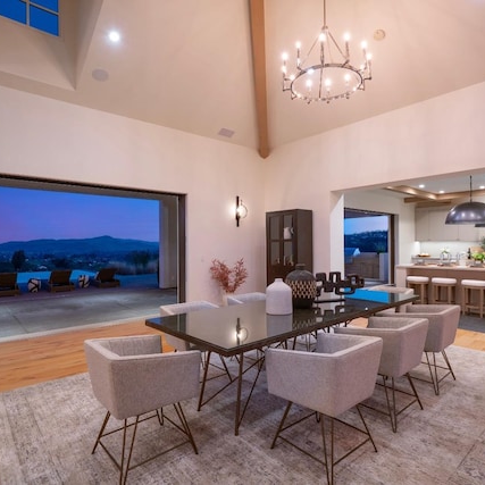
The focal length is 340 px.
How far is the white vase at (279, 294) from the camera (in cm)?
271.1
